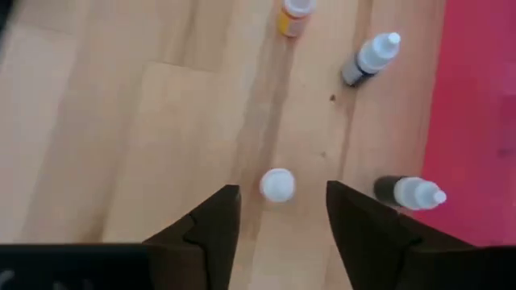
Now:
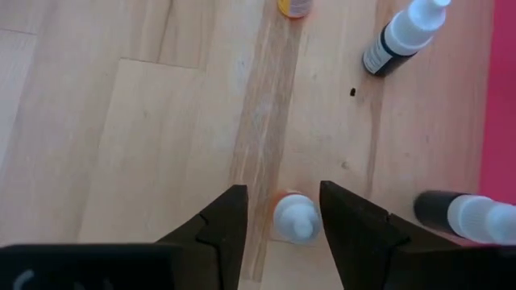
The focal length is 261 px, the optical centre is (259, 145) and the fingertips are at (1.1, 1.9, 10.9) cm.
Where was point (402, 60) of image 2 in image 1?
[370, 77]
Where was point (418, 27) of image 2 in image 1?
[378, 56]
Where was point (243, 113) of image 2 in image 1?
[247, 112]
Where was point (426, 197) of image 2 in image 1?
[383, 180]
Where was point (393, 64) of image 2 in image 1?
[364, 79]
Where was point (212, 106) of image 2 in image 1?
[223, 105]
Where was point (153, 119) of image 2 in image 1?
[174, 115]
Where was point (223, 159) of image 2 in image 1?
[230, 148]
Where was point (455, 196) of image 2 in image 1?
[399, 178]
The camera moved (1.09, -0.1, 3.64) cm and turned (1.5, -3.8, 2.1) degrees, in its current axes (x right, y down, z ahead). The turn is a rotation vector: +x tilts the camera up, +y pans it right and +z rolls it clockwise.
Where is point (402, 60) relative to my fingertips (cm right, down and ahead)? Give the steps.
In image 1: (370, 77)
Lens distortion: small
Corrected for the turn = (370, 77) rotated by (-1.5, 3.8, -2.1) degrees = (388, 78)
Parallax in y = 78 - 60 = 18 px
Pixels from centre = 78 - 145 = -67 px
Depth = (focal length * move down - pixels from centre * move ahead) / parallax = (261 * (-0.1) - (-67) * 3.64) / 18 = (-26.1 - (-243.88)) / 18 = 217.78 / 18 = 12.1 cm
Right of the camera = (x - centre x) * depth / focal length = (402 - 259) * 12.1 / 261 = 6.6 cm
Down from the camera = (y - centre y) * depth / focal length = (60 - 145) * 12.1 / 261 = -3.9 cm
From the fingertips = (right, down, depth) - fingertips = (6.6, -3.9, 12.1) - (1.1, 1.9, 10.9) = (5.5, -5.8, 1.2) cm
If I closed now, would that point be between the fingertips? no
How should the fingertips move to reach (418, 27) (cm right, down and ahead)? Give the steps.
In image 1: (378, 56)
Lens distortion: small
Corrected for the turn = (378, 56) rotated by (-1.5, 3.8, -2.1) degrees = (395, 56)
Parallax in y = 56 - 27 = 29 px
Pixels from centre = 56 - 145 = -89 px
Depth = (focal length * move down - pixels from centre * move ahead) / parallax = (261 * (-0.1) - (-89) * 3.64) / 29 = (-26.1 - (-323.96)) / 29 = 297.86 / 29 = 10.3 cm
Right of the camera = (x - centre x) * depth / focal length = (418 - 259) * 10.3 / 261 = 6.3 cm
Down from the camera = (y - centre y) * depth / focal length = (27 - 145) * 10.3 / 261 = -4.7 cm
From the fingertips = (right, down, depth) - fingertips = (6.3, -4.7, 10.3) - (1.1, 1.9, 10.9) = (5.2, -6.6, -0.6) cm
If I closed now, would that point be between the fingertips? no
